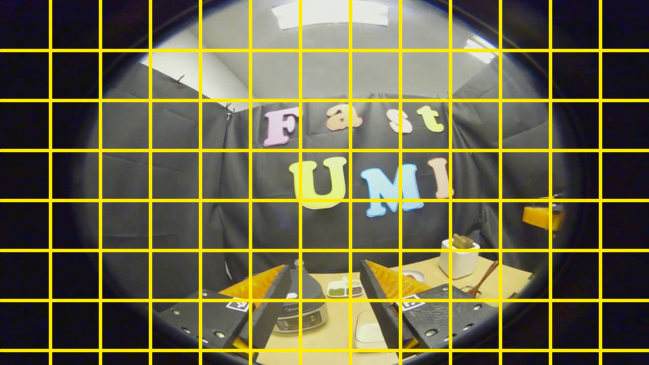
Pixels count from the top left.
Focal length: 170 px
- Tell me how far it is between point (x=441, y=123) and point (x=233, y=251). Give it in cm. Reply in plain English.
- That's roughly 195.8 cm.
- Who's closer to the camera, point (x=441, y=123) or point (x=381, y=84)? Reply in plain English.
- Point (x=441, y=123) is closest.
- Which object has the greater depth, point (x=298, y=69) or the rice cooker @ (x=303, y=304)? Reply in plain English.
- Point (x=298, y=69), I'd say.
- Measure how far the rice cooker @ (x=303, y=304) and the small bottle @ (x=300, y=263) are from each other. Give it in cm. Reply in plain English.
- ~36.2 cm
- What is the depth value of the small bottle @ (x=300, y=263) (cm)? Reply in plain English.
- 62.6 cm from the camera.
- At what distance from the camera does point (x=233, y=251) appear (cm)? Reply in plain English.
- Maybe 90.9 cm.
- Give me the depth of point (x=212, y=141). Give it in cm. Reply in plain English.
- Maybe 98.6 cm.
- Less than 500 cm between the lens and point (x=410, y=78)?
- yes
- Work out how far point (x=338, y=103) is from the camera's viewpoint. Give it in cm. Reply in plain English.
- 112.8 cm from the camera.
